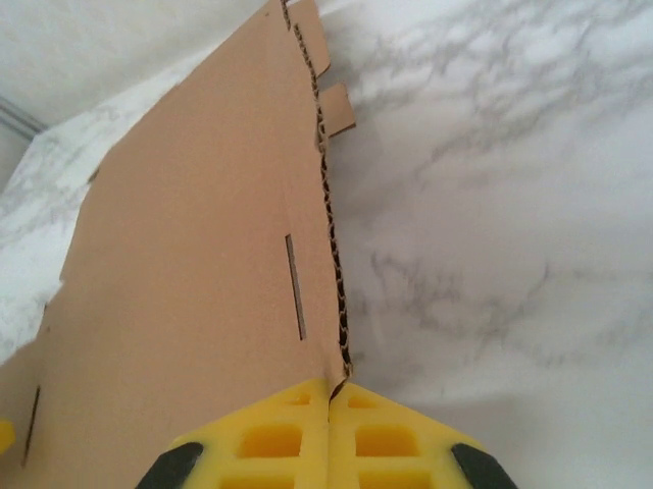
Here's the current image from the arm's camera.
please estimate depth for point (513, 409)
17.1 centimeters from the camera.
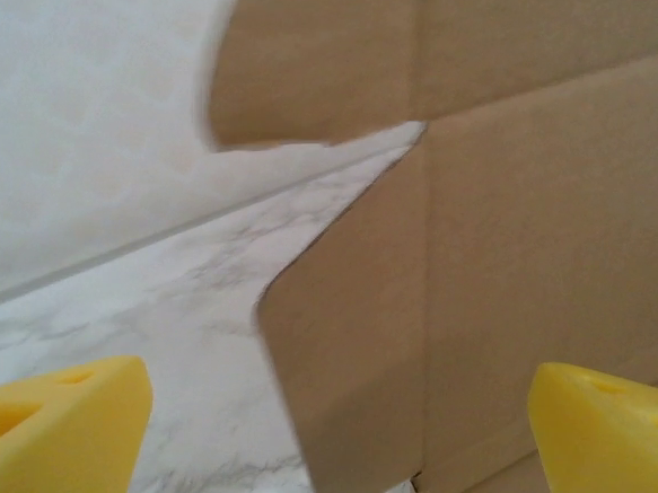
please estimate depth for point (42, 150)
32.6 centimeters from the camera.
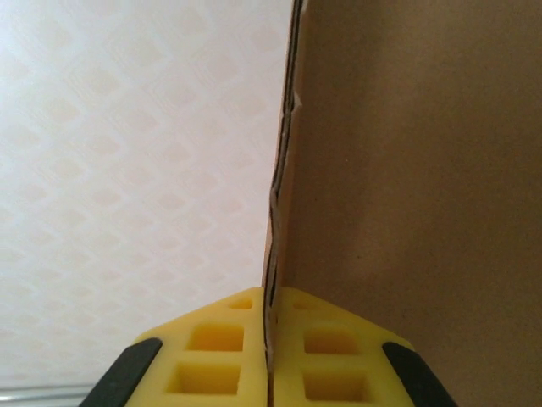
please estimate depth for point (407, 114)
12.0 centimeters from the camera.
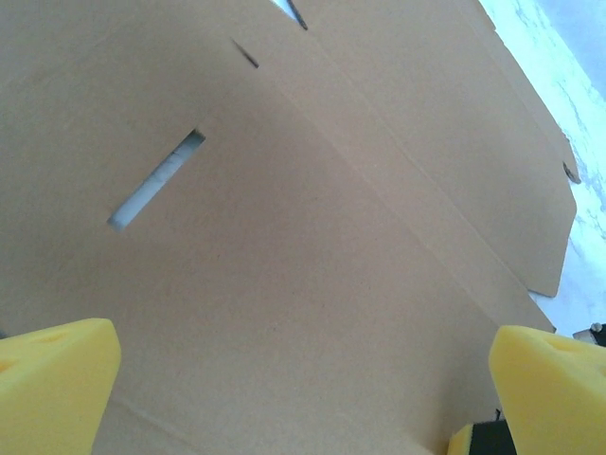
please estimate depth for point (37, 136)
14.6 centimeters from the camera.
